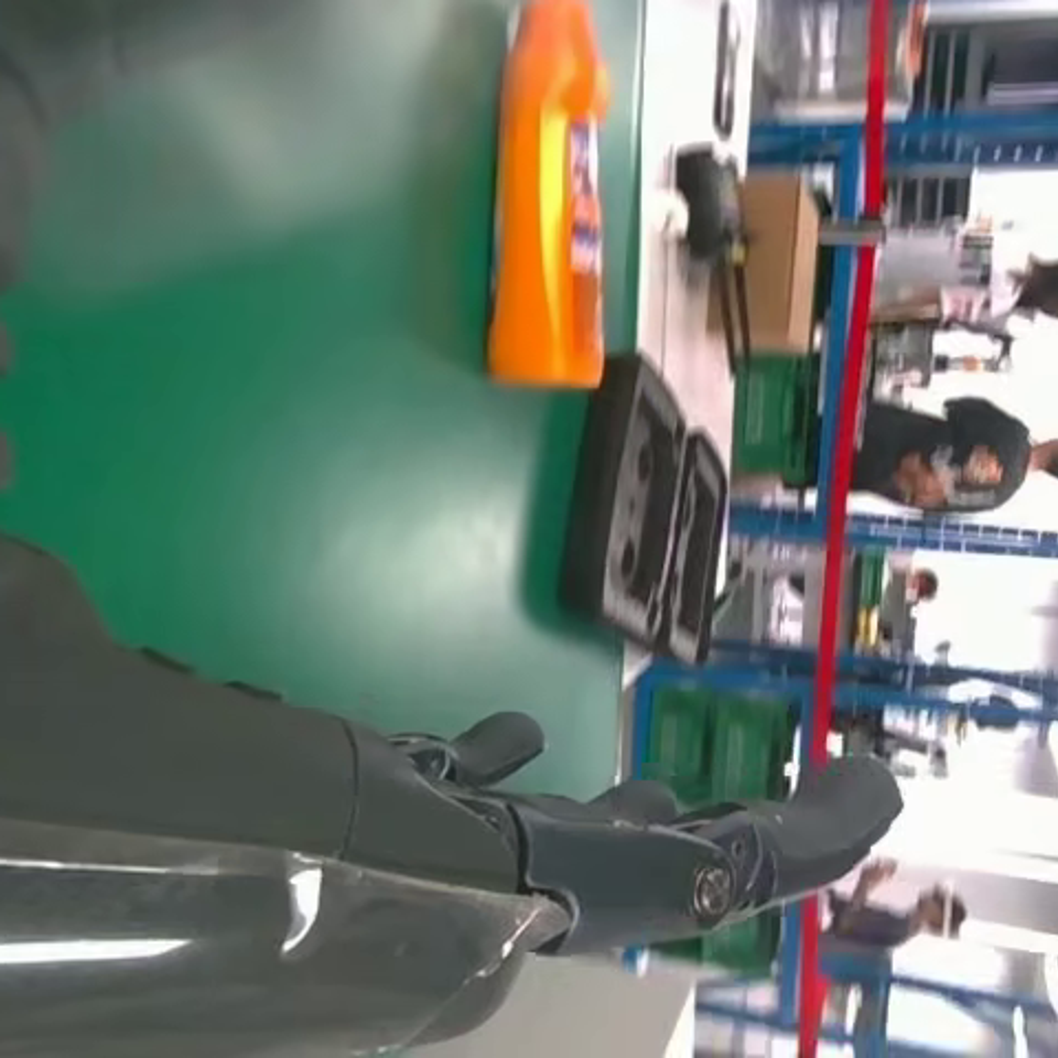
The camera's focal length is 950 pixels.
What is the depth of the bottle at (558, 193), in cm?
68.1
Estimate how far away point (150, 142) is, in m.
0.388
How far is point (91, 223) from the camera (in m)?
0.365
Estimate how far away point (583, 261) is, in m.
0.676
